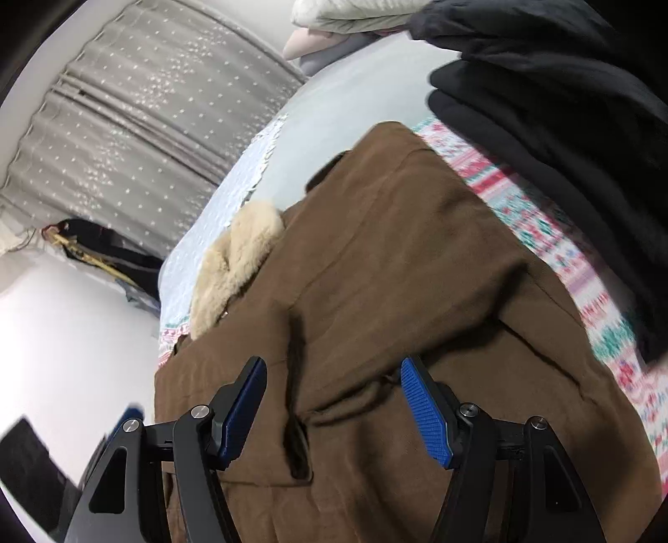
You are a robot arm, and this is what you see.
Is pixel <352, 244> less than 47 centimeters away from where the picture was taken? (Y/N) Y
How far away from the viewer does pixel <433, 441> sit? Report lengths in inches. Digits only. 2.7
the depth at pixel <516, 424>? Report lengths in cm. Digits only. 6.3
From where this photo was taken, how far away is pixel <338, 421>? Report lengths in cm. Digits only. 16.1
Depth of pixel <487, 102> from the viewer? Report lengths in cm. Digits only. 13.4
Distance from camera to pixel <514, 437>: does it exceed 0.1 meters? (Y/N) N
